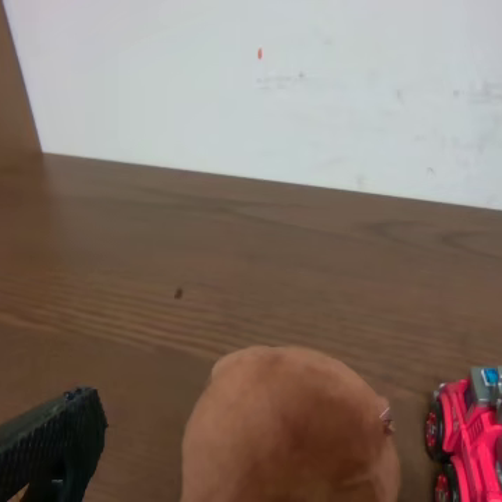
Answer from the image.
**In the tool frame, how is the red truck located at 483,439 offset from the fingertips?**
Right 8.7 cm / down 11.2 cm / forward 9.1 cm.

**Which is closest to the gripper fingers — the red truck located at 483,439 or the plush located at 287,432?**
The plush.

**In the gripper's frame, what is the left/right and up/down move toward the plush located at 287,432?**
Left 0.9 cm / down 8.6 cm.

